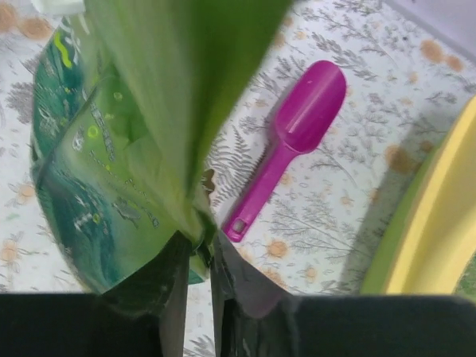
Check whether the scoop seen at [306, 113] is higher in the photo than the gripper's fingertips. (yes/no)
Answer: Yes.
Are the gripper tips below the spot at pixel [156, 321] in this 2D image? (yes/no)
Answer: No.
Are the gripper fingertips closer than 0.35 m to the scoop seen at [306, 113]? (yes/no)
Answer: Yes.
